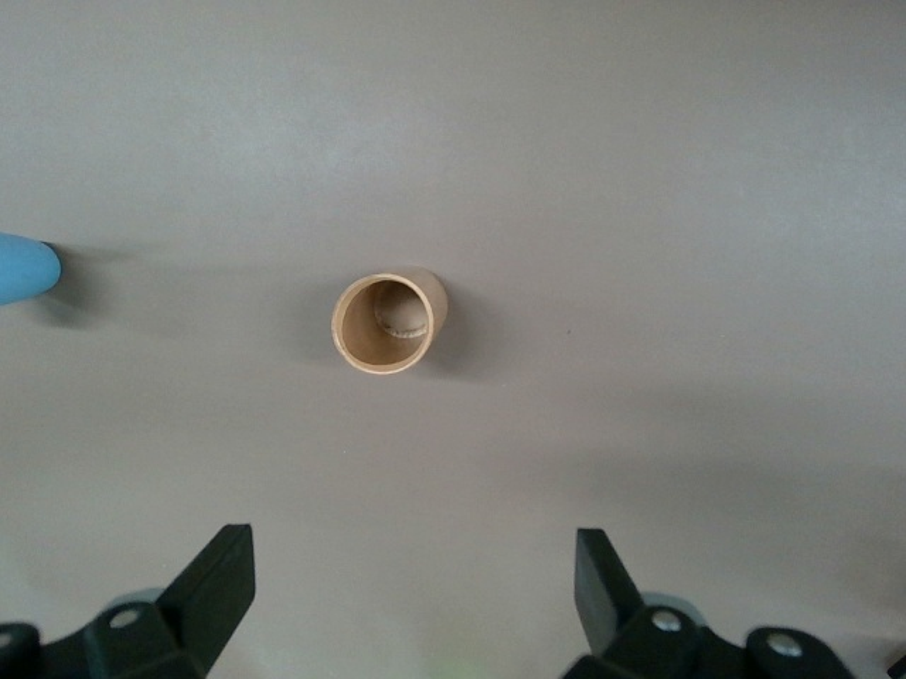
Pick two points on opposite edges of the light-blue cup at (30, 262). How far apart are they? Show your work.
Real span ~ 5.8 cm
Opposite edges: (30, 239), (30, 296)
Span in pixels = 296 - 239 = 57 px
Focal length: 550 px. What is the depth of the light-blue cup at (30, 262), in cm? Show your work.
Depth = focal length * real span / span in pixels = 550 * 5.8 / 57 = 56.0 cm
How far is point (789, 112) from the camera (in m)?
0.49
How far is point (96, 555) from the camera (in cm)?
64.0
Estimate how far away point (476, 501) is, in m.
0.59
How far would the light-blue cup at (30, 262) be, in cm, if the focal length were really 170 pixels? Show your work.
Depth = focal length * real span / span in pixels = 170 * 5.8 / 57 = 17.3 cm
